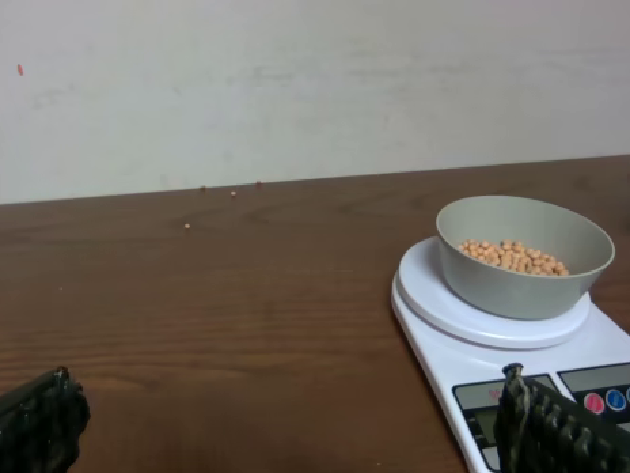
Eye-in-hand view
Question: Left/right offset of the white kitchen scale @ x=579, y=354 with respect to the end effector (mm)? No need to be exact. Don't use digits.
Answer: right: one hundred ninety-five millimetres

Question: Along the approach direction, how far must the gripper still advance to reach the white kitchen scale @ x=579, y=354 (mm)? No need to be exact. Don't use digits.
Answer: one hundred sixty-six millimetres

